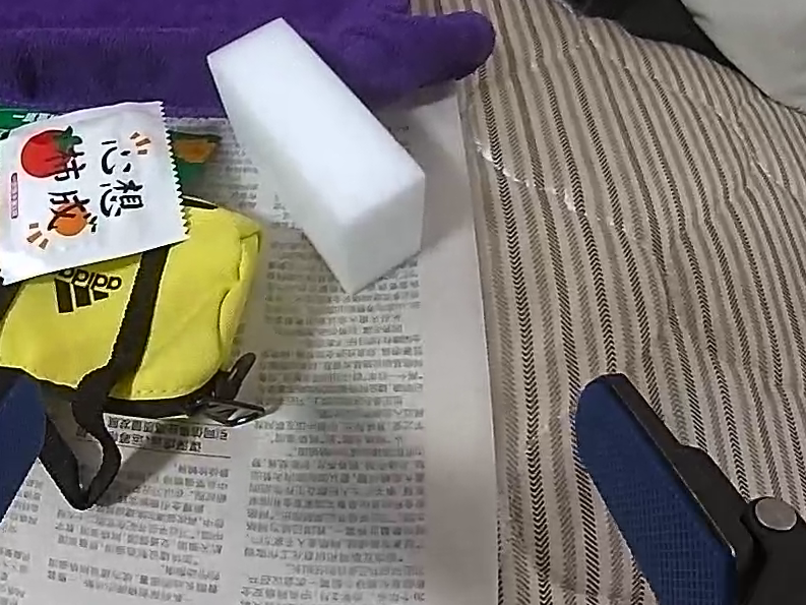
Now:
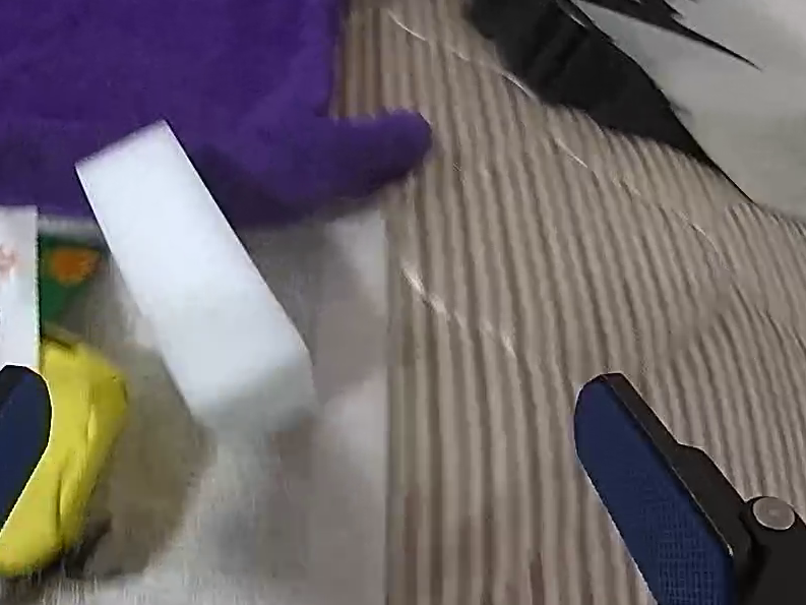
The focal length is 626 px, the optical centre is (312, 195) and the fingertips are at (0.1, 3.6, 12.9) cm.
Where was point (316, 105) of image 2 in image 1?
[398, 6]
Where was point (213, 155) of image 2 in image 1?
[321, 47]
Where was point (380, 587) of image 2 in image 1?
[487, 408]
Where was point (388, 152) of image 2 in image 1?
[461, 44]
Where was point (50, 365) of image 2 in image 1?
[197, 221]
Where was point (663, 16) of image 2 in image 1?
out of view
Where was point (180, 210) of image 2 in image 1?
[309, 82]
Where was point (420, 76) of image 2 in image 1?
out of view
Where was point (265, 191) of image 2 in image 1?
[364, 78]
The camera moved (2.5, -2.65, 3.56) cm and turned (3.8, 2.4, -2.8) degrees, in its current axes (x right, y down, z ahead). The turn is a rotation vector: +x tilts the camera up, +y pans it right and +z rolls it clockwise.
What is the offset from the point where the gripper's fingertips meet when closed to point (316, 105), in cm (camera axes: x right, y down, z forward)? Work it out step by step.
Match in image 1: (398, 6)
Lens distortion: small
Without the rotation = (398, 6) rotated by (-3.8, -2.4, 2.8) degrees = (378, 55)
Shift in x = 378 − 316 = 62 px
Pixels from centre = 378 − 312 = 66 px
Depth = (focal length × move right − pixels from centre × move ahead) / shift = (626 × 2.5 − 66 × 3.56) / 62 = (1565 − 234.96) / 62 = 1330.04 / 62 = 21.5 cm
Right of the camera = (x − centre x) × depth / focal length = (316 − 312) × 21.5 / 626 = 0.1 cm
Down from the camera = (y − centre y) × depth / focal length = (105 − 195) × 21.5 / 626 = -3.1 cm
From the fingertips = (right, down, depth) − fingertips = (0.1, -3.1, 21.5) − (0.1, 3.6, 12.9) = (0.0, -6.7, 8.6) cm
If I closed now, would that point be between the fingertips? no
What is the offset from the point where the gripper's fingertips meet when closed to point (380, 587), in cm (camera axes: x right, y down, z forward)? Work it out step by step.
Match in image 1: (487, 408)
Lens distortion: too large to triangulate
Estimated depth ≈ 14.5 cm
Right of the camera ≈ 1.8 cm
Down from the camera ≈ 10.6 cm
From the fingertips = (right, down, depth) − fingertips = (1.8, 10.6, 14.5) − (0.1, 3.6, 12.9) = (1.7, 7.0, 1.6) cm
If I closed now, would that point be between the fingertips? no
